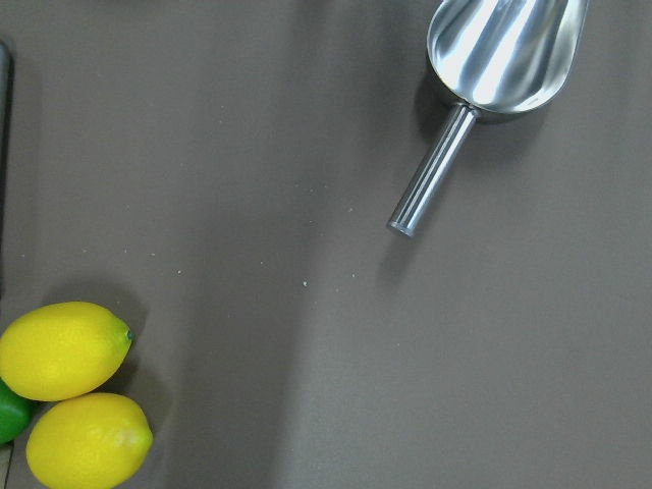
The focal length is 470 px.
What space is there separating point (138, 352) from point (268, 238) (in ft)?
0.443

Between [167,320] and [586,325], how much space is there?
0.314m

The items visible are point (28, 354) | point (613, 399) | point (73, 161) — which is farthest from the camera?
point (73, 161)

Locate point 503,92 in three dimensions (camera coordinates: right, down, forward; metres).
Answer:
(0.122, -0.104, 0.325)

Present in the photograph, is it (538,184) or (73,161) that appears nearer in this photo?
(538,184)

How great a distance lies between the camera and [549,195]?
0.348 metres

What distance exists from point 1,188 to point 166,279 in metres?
0.152

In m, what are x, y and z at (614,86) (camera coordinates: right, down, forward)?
(0.212, -0.116, 0.346)

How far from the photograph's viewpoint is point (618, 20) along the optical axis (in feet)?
1.135

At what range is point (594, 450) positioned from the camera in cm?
34.4

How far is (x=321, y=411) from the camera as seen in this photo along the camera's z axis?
0.357m

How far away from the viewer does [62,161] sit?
1.217ft

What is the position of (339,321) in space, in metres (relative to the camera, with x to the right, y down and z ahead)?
(0.009, 0.059, 0.356)

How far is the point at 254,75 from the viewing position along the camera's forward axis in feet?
1.189

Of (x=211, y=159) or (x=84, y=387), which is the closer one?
(x=84, y=387)

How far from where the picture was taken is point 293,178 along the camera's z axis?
36.0cm

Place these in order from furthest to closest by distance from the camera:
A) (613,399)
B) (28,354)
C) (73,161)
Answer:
(73,161) > (613,399) > (28,354)

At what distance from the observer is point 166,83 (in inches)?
14.44

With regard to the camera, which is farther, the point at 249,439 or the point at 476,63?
the point at 249,439

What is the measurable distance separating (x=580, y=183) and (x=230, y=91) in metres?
0.271

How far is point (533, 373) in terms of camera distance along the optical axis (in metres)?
0.347

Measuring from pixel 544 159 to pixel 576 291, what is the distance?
3.95 inches

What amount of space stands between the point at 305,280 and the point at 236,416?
0.116 m
